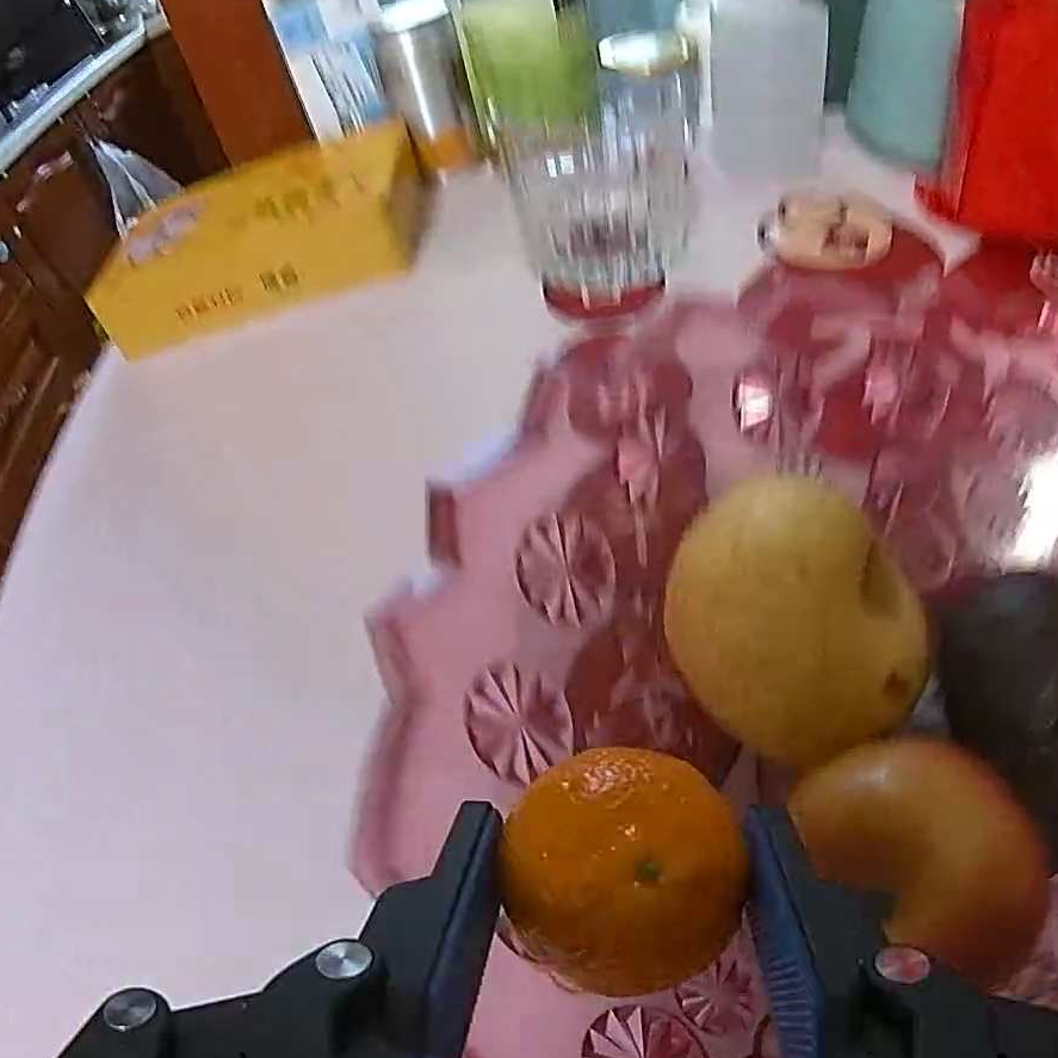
> Knock the apple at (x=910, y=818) into the small orange at (x=625, y=855): which way does the small orange at (x=625, y=855) go on camera, left or right?
Left.
> Counting sideways only, which of the apple or the small orange at (x=625, y=855) sits farther from the left side of the frame?
The apple.
